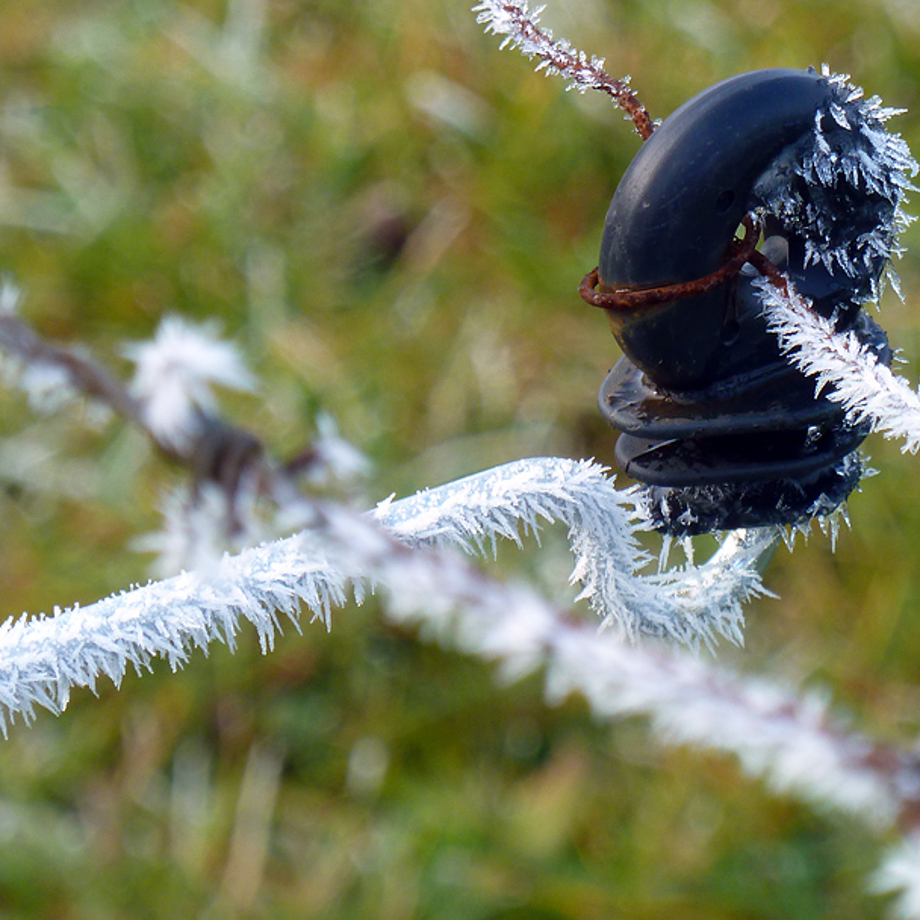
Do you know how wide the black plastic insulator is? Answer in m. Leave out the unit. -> 0.030
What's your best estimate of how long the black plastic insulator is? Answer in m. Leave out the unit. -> 0.050
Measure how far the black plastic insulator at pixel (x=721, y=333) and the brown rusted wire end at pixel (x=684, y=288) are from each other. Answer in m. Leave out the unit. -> 0.010
